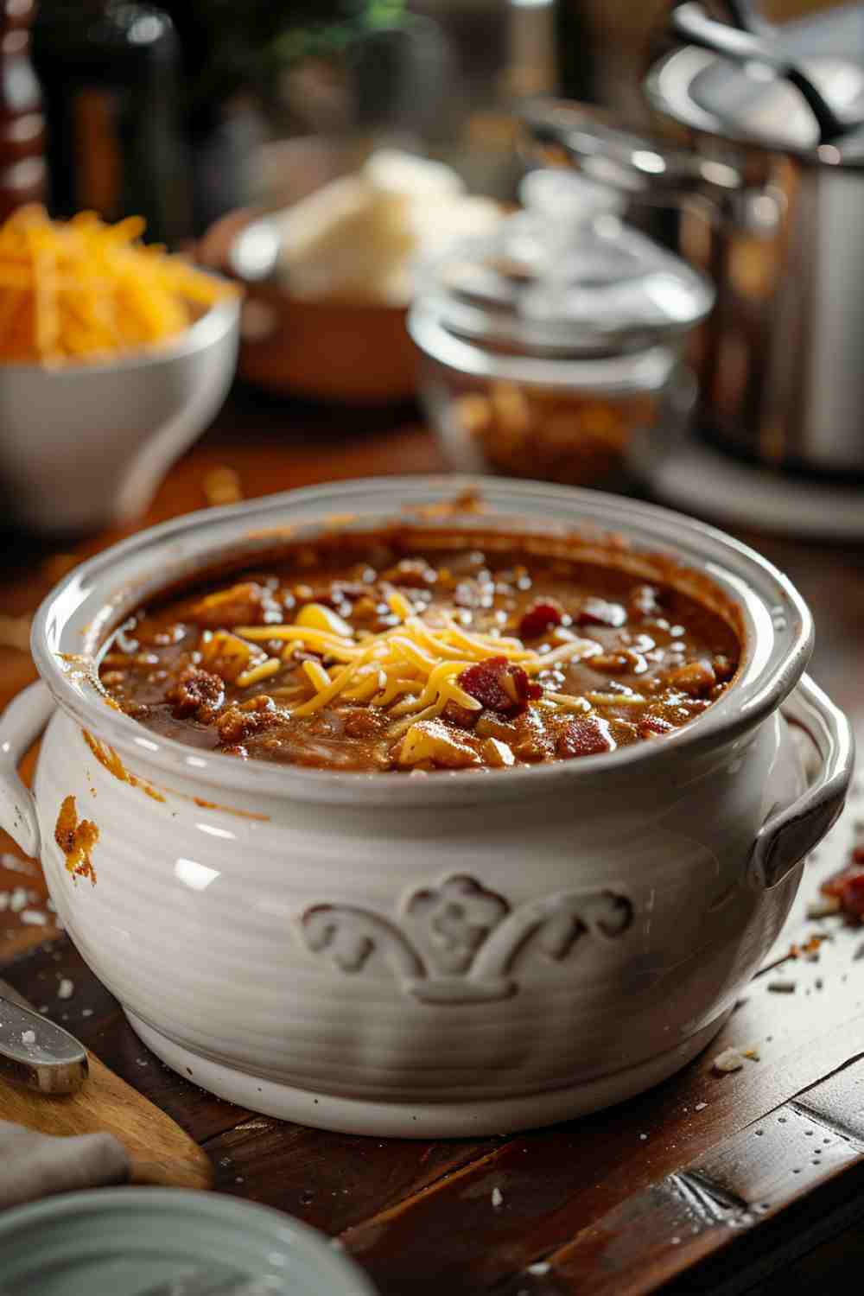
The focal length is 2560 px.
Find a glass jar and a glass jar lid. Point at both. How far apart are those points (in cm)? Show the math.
Glass jar: pixel (555, 339), depth ≈ 101.9 cm
Glass jar lid: pixel (563, 277), depth ≈ 103.5 cm
Difference in the image plane ≈ 2.7 cm
Depth difference = 103.5 - 101.9 = 1.6 cm
Straight-line distance = √(difference in the image plane² + depth difference²) = √(2.7² + 1.6²) = 3.1 cm
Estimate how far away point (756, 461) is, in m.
1.081
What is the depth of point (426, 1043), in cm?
65.9
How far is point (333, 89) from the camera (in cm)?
134.8
